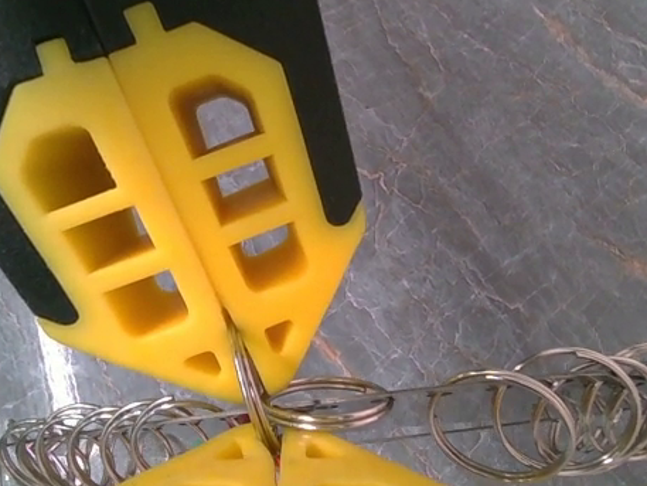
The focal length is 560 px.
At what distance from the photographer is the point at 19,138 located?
0.226 feet

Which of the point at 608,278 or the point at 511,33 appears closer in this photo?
the point at 608,278

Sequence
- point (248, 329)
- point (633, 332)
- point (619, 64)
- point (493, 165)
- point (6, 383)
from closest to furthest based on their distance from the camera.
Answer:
point (248, 329) → point (6, 383) → point (633, 332) → point (493, 165) → point (619, 64)

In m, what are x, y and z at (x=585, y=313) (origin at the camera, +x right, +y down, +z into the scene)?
(0.141, 0.038, 0.309)

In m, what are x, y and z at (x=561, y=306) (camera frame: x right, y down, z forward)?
(0.129, 0.035, 0.310)

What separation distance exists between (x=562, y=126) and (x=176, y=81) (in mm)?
328

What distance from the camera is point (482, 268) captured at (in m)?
0.316

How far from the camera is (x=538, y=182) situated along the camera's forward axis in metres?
0.336

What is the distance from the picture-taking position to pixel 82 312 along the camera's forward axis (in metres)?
0.082

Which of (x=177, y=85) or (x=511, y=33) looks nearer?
(x=177, y=85)

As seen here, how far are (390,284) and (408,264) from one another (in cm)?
1.6

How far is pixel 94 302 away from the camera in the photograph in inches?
3.22

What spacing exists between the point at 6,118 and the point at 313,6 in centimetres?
4.2

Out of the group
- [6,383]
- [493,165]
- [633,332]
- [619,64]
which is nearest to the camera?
[6,383]

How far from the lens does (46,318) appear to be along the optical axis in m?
0.081

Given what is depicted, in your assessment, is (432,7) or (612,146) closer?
(612,146)

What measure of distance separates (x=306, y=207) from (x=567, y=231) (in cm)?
27.9

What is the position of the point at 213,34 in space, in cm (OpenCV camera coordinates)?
(-1.4, -2.7, 6.9)

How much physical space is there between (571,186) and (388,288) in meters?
0.127

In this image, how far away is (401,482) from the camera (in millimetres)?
71

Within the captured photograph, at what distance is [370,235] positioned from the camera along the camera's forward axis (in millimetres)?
319

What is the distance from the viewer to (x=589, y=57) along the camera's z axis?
36.8cm

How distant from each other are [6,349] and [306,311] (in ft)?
0.864
